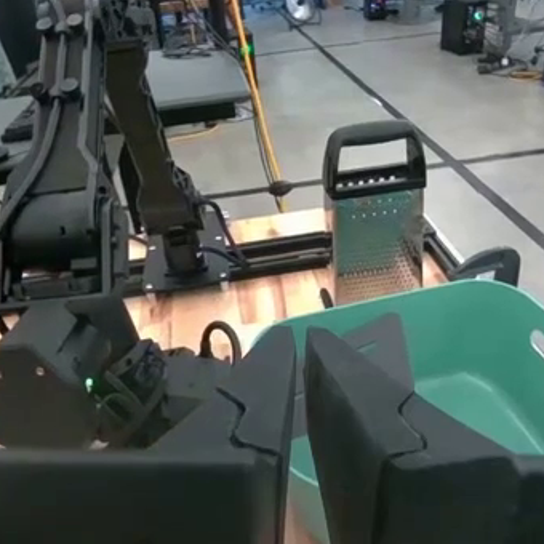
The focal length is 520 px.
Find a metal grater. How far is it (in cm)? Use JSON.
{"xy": [373, 194], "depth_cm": 59.0}
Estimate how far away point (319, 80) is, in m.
4.851
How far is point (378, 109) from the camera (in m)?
3.975
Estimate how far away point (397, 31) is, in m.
6.078
